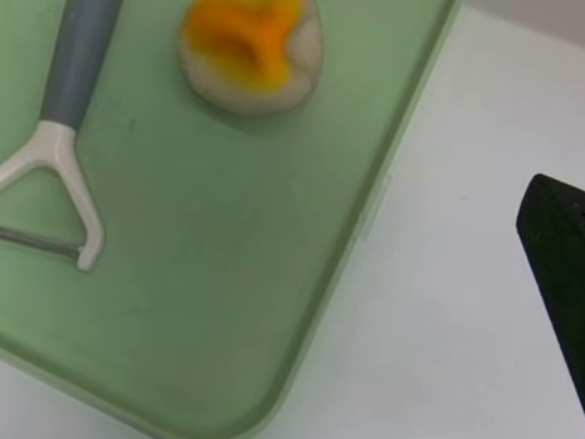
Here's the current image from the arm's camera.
Depth estimate for pixel (420, 208), please. (in cm)
=> 35.3
the depth at pixel (559, 40) in cm?
=> 37.3
How far away from the viewer does pixel (61, 96) sit in cm?
=> 34.3
Camera-to-pixel (199, 135) range in cm?
=> 35.7
Find the depth of pixel (14, 396). (in cm)
=> 32.7
Now find how far pixel (14, 396) is from pixel (199, 135). (in cm)
=> 13.8
Depth reading at pixel (188, 381) in cm?
=> 33.0
camera to pixel (83, 50) distance pls
(in cm)
=> 34.7
